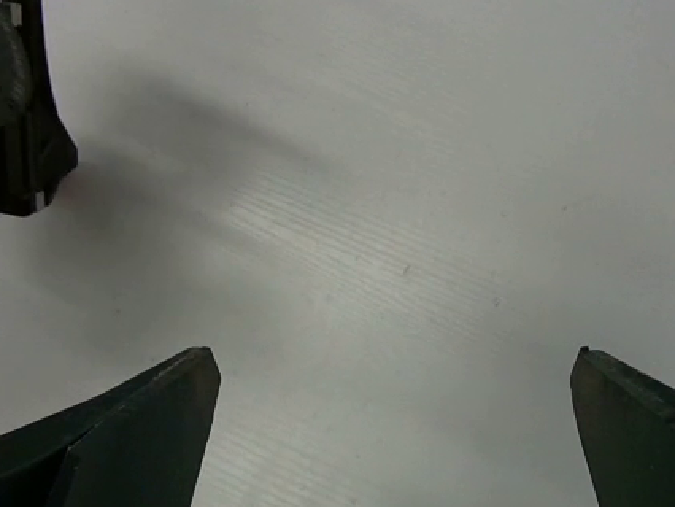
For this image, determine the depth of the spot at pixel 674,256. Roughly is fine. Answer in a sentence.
The photo places the spot at pixel 674,256 at a depth of 337 millimetres.

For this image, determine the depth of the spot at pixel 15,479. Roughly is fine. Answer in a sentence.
The photo places the spot at pixel 15,479 at a depth of 76 millimetres.

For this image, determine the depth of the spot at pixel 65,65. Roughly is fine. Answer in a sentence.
The photo places the spot at pixel 65,65 at a depth of 412 millimetres.

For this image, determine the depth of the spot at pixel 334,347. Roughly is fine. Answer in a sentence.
The photo places the spot at pixel 334,347 at a depth of 351 millimetres.

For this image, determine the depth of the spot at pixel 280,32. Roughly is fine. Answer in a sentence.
The photo places the spot at pixel 280,32 at a depth of 397 millimetres.

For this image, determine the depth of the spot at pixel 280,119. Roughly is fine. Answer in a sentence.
The photo places the spot at pixel 280,119 at a depth of 385 millimetres.

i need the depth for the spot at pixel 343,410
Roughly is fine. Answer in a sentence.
Looking through the camera, the spot at pixel 343,410 is about 343 millimetres away.

